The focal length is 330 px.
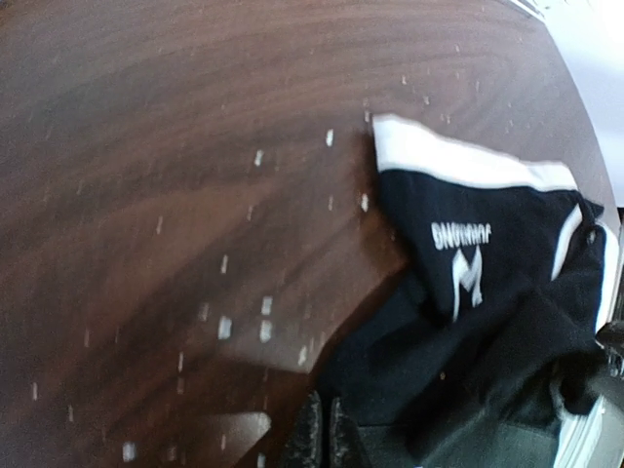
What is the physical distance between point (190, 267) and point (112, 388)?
4.0 centimetres

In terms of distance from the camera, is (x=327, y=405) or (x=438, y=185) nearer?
(x=327, y=405)

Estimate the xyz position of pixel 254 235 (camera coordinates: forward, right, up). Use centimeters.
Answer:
(9.3, -1.9, 0.2)

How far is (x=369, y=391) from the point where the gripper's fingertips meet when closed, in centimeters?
1.8

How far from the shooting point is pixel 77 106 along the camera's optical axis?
70mm

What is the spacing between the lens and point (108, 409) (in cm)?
6.7

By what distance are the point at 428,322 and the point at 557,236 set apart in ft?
0.411

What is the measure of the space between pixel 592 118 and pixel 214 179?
20.01 inches

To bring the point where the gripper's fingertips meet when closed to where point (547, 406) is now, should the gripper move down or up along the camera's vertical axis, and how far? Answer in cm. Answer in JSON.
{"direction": "down", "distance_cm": 4.5}

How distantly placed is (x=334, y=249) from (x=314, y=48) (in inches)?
3.04

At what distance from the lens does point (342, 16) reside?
0.396 ft

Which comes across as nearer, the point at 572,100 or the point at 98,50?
the point at 98,50

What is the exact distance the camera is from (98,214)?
2.85 inches

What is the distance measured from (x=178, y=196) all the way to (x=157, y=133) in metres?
0.020

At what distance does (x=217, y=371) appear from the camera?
0.084 m

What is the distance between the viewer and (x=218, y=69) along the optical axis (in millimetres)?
92

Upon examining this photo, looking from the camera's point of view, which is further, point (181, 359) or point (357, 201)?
point (357, 201)

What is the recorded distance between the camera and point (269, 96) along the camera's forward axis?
0.100 m

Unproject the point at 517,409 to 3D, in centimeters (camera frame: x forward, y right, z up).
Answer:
(13.9, 10.5, -9.0)

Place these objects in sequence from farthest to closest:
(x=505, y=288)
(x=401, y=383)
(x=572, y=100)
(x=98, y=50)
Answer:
(x=572, y=100) → (x=505, y=288) → (x=401, y=383) → (x=98, y=50)

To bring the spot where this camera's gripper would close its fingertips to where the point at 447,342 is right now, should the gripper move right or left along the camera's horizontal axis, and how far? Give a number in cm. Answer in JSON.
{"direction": "right", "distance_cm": 4.8}

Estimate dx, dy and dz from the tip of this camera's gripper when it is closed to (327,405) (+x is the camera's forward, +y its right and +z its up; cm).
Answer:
(-0.5, 0.1, 0.5)

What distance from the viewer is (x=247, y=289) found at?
9.0cm

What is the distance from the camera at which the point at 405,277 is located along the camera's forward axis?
118 millimetres

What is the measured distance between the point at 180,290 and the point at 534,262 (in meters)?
0.171

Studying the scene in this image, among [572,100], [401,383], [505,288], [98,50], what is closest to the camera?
[98,50]

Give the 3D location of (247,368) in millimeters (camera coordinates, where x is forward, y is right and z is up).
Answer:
(88, -21, -36)
